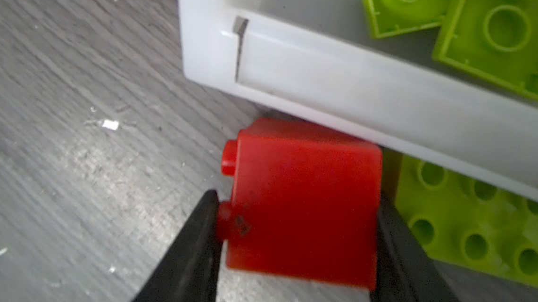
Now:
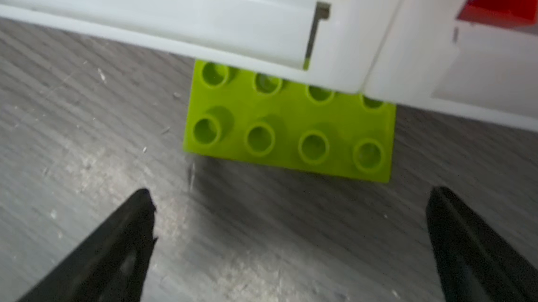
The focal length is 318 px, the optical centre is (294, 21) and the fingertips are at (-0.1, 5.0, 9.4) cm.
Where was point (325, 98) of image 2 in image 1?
out of view
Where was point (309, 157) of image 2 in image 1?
[523, 270]
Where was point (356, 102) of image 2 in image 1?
out of view
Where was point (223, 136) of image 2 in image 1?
[440, 239]
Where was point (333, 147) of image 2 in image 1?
out of view
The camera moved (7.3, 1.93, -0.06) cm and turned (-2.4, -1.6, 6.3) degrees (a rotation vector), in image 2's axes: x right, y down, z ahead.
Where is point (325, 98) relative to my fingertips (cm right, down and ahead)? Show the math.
Same point in image 1: out of view, so can't triangulate
Depth ≈ 9.6 cm
Right of the camera = (x - centre x) × depth / focal length = (325 - 294) × 9.6 / 318 = 0.9 cm
Down from the camera = (y - centre y) × depth / focal length = (98 - 21) × 9.6 / 318 = 2.3 cm
From the fingertips = (right, down, depth) - fingertips = (0.9, 2.3, 9.6) - (-0.1, 5.0, 9.4) = (1.0, -2.7, 0.2) cm
Between the fingers? no
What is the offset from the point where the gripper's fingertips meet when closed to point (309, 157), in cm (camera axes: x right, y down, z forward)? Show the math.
Same point in image 1: (523, 270)
Lens distortion: small
Corrected for the turn = (523, 270) rotated by (2.4, 1.6, -6.3) degrees = (555, 228)
Shift in x = 555 - 309 = 246 px
Pixels from centre = 555 - 294 = 261 px
Depth = (focal length × move right - pixels from centre × move ahead) / shift = (318 × 7.3 - 261 × (-0.06)) / 246 = (2321.4 - (-15.66)) / 246 = 2337.06 / 246 = 9.5 cm
Right of the camera ≈ 0.5 cm
Down from the camera ≈ 3.8 cm
From the fingertips = (right, down, depth) - fingertips = (0.5, 3.8, 9.5) - (-0.1, 5.0, 9.4) = (0.6, -1.2, 0.1) cm
Between the fingers? maybe
